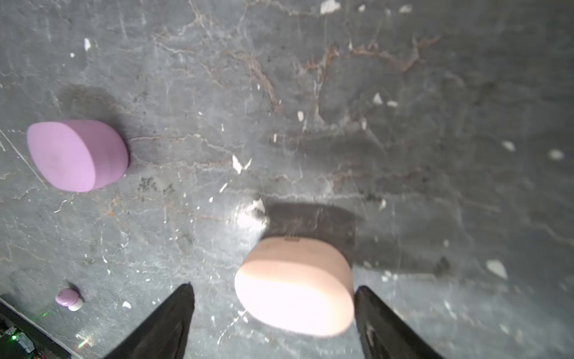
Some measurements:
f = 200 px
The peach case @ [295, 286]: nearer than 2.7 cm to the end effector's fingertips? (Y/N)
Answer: Y
